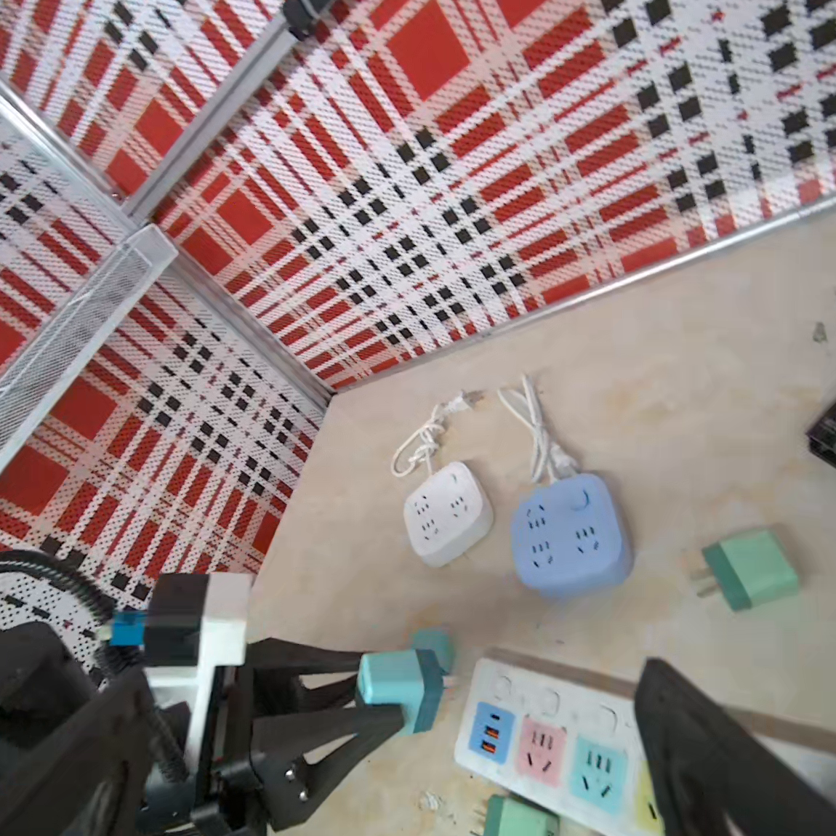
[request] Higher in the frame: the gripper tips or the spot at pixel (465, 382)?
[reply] the spot at pixel (465, 382)
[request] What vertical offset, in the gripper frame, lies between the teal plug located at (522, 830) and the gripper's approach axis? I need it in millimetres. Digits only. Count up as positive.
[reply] -304
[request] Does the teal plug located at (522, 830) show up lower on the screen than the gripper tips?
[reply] yes
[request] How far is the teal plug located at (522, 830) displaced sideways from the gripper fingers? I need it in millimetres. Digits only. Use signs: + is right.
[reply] 95
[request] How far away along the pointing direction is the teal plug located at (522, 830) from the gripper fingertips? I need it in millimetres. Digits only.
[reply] 119
